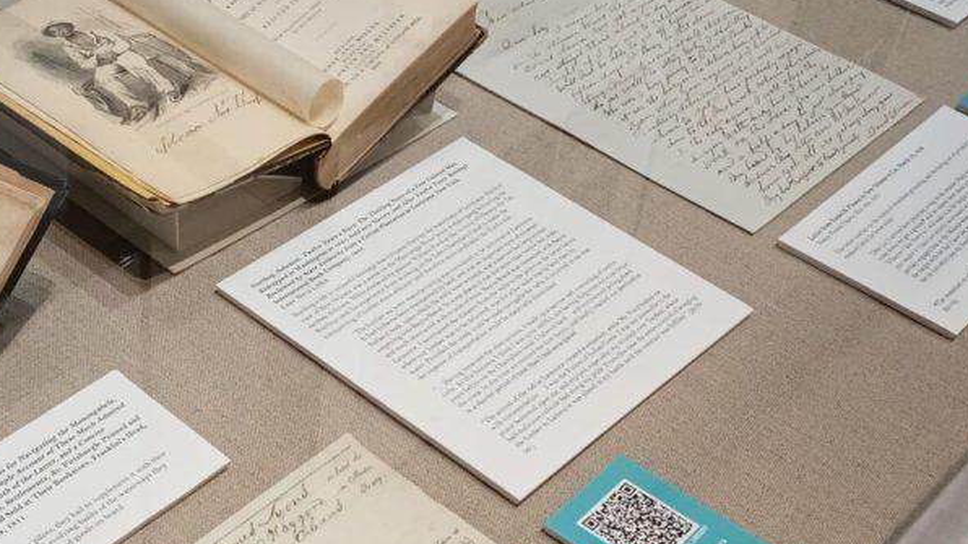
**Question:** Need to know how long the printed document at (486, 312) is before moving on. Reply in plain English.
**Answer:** Roughly 20.0 centimetres.

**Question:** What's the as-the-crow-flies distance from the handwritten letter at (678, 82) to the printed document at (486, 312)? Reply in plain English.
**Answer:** ~20.3 centimetres

